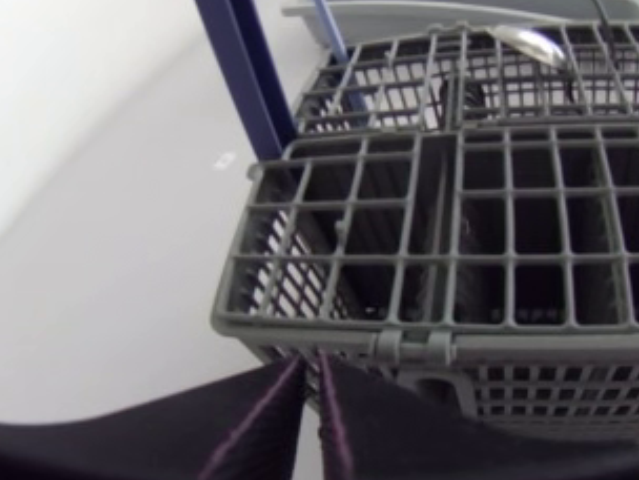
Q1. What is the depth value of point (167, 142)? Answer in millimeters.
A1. approximately 469 mm

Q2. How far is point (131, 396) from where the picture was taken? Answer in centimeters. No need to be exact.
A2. approximately 27 cm

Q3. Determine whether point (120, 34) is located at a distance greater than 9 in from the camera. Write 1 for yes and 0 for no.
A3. 1

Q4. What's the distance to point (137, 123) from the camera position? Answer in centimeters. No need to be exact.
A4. approximately 53 cm

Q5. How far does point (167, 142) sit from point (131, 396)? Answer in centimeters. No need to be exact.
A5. approximately 28 cm

